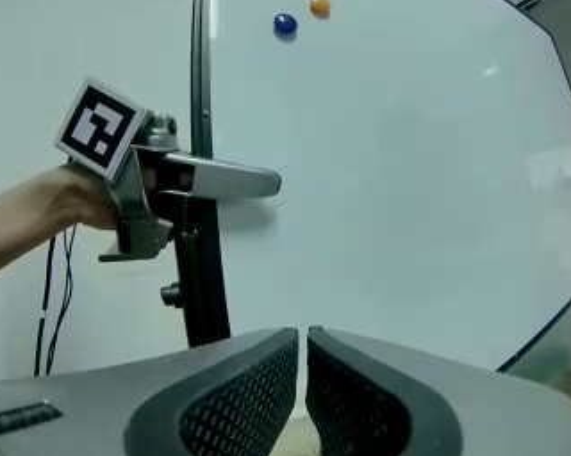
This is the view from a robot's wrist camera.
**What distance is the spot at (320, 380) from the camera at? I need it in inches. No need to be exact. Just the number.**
4

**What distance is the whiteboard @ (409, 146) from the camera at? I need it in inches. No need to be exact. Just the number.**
13

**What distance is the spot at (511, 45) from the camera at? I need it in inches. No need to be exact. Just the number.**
17

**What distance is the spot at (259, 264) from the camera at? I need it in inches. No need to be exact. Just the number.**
11

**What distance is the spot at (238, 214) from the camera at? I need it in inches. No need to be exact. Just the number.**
10

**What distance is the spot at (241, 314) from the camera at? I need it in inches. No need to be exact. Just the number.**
10

